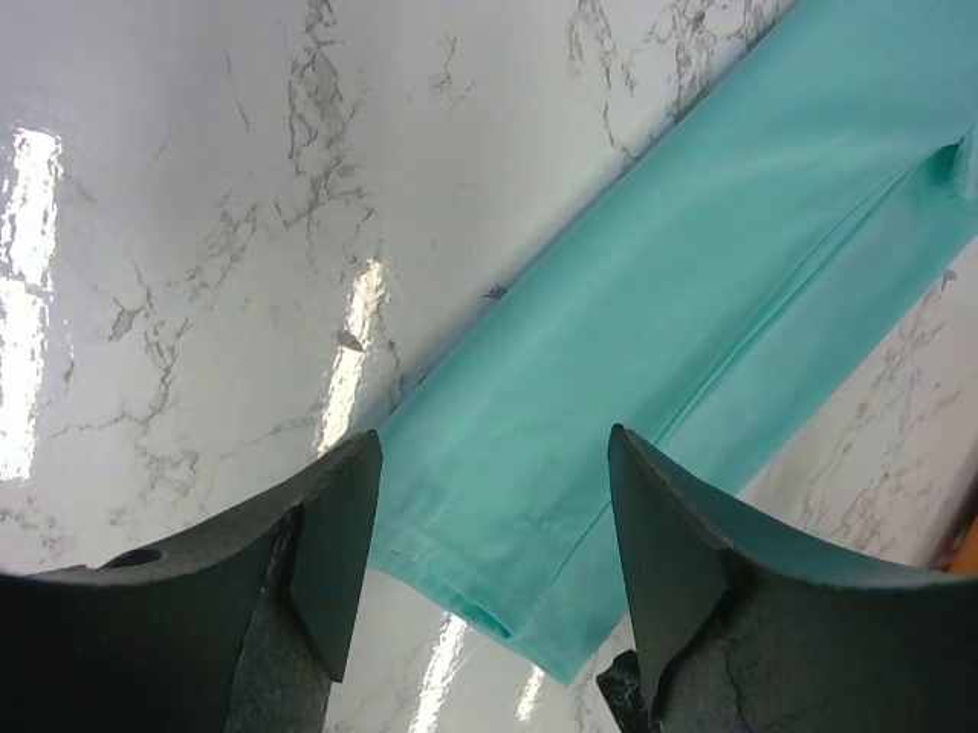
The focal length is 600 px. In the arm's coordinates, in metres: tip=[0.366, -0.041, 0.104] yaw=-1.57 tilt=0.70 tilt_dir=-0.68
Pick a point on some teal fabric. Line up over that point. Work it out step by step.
Teal fabric: at (735, 275)
Spot straight below the gripper: (376, 343)
Gap right in the picture ~ 0.189 m
Gap up in the picture ~ 0.009 m
Picture right, in the arm's axes = (cos(yaw), sin(yaw)) = (cos(-1.57), sin(-1.57)) = (0.001, -1.000)
Picture up, in the arm's axes = (-sin(yaw), cos(yaw)) = (1.000, 0.001)
Move = gap right * picture right + gap up * picture up = 0.189 * (0.001, -1.000) + 0.009 * (1.000, 0.001) = (0.009, -0.189) m
Goal = tip + move = (0.366, -0.041) + (0.009, -0.189) = (0.375, -0.230) m
Length of the move = sqrt(0.009**2 + (-0.189)**2) = 0.189 m
Lined up to begin with (within 0.02 m)? 0.189 >= 0.02, so no
